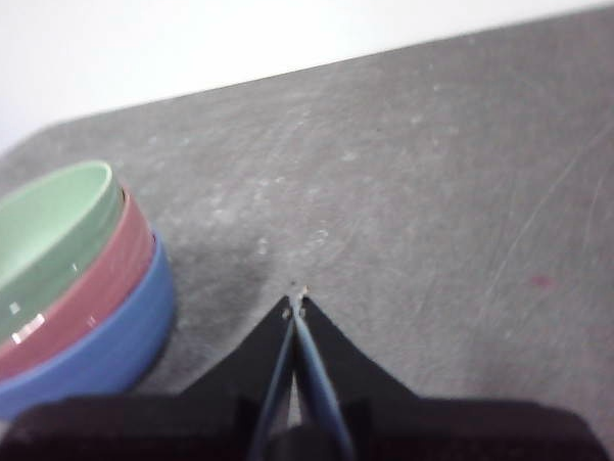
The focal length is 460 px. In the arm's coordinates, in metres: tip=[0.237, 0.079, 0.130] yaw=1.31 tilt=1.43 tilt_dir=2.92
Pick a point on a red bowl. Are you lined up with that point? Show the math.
Red bowl: at (117, 270)
Where the gripper would land if lowered vertically: below the picture
Offset right in the picture ~ -0.107 m
Offset up in the picture ~ 0.097 m
Picture right, in the arm's axes = (cos(yaw), sin(yaw)) = (cos(1.31), sin(1.31)) = (0.258, 0.966)
Picture up, in the arm's axes = (-sin(yaw), cos(yaw)) = (-0.966, 0.258)
Move = offset right * picture right + offset up * picture up = -0.107 * (0.258, 0.966) + 0.097 * (-0.966, 0.258) = (-0.121, -0.078) m
Target = tip + move = (0.237, 0.079) + (-0.121, -0.078) = (0.116, 0.001) m
Length of the move = sqrt((-0.121)**2 + (-0.078)**2) = 0.144 m
Lined up (within 0.02 m)? 0.144 >= 0.02, so no
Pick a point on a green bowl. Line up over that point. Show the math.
Green bowl: at (32, 242)
Where the gripper would land if lowered vertically: below the picture
Offset right in the picture ~ -0.206 m
Offset up in the picture ~ 0.178 m
Picture right, in the arm's axes = (cos(yaw), sin(yaw)) = (cos(1.31), sin(1.31)) = (0.258, 0.966)
Picture up, in the arm's axes = (-sin(yaw), cos(yaw)) = (-0.966, 0.258)
Move = offset right * picture right + offset up * picture up = -0.206 * (0.258, 0.966) + 0.178 * (-0.966, 0.258) = (-0.225, -0.153) m
Target = tip + move = (0.237, 0.079) + (-0.225, -0.153) = (0.012, -0.074) m
Length of the move = sqrt((-0.225)**2 + (-0.153)**2) = 0.272 m
Lined up before moving (within 0.02 m)? 0.272 >= 0.02, so no
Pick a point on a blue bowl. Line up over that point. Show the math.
Blue bowl: at (106, 362)
Where the gripper would land if lowered vertically: below the picture
Offset right in the picture ~ -0.124 m
Offset up in the picture ~ 0.073 m
Picture right, in the arm's axes = (cos(yaw), sin(yaw)) = (cos(1.31), sin(1.31)) = (0.258, 0.966)
Picture up, in the arm's axes = (-sin(yaw), cos(yaw)) = (-0.966, 0.258)
Move = offset right * picture right + offset up * picture up = -0.124 * (0.258, 0.966) + 0.073 * (-0.966, 0.258) = (-0.103, -0.101) m
Target = tip + move = (0.237, 0.079) + (-0.103, -0.101) = (0.134, -0.022) m
Length of the move = sqrt((-0.103)**2 + (-0.101)**2) = 0.144 m
Lined up before moving (within 0.02 m)? 0.144 >= 0.02, so no
